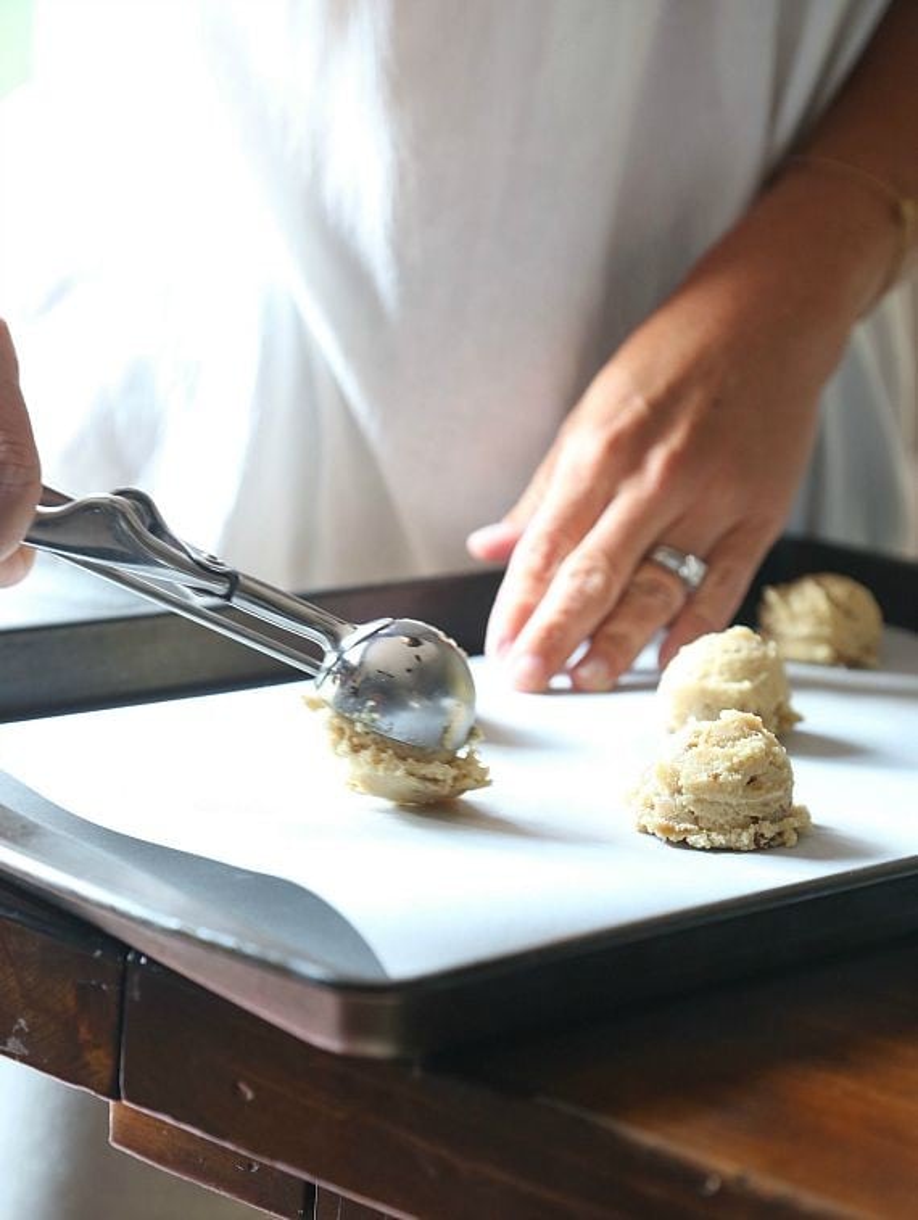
How far should the jaws open to grab the cookie dough ball located at <722, 787>?
Answer: 4.3 centimetres
What is the longest dimension of the scoop of cookie dough located at <400, 763>?
Answer: 5.6 centimetres
Q: distance between the metal cookie scoop located at <205, 588> and the scoop of cookie dough located at <400, 763>?
Answer: 7.7 centimetres
